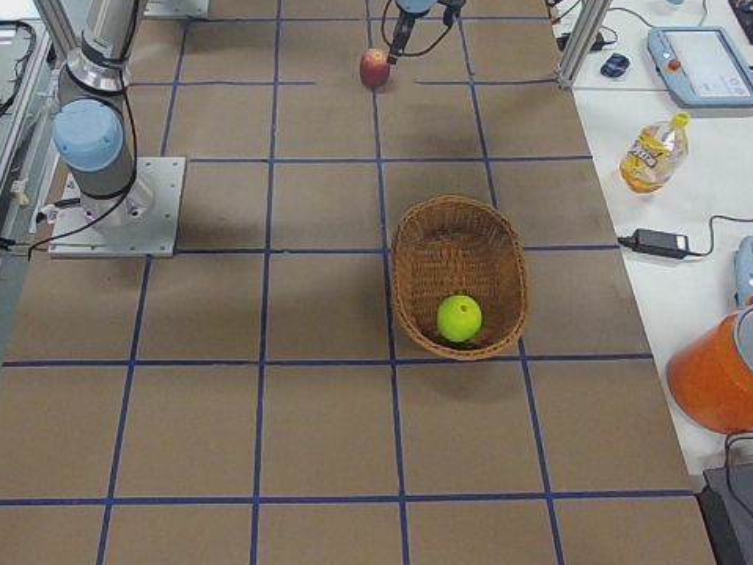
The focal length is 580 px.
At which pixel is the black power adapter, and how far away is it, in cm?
(656, 243), 125.6 cm
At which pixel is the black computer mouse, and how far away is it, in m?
(617, 65), 1.529 m
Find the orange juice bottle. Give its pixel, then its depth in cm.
(656, 156), 126.3 cm
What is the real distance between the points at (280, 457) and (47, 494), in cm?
38.4
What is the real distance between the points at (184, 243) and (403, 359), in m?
0.501
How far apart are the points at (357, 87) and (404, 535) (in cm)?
100.4
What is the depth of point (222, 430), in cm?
100.2
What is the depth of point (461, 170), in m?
1.282
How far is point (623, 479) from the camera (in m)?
0.955
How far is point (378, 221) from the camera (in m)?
1.218
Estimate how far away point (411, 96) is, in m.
1.411
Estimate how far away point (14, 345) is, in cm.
107.9
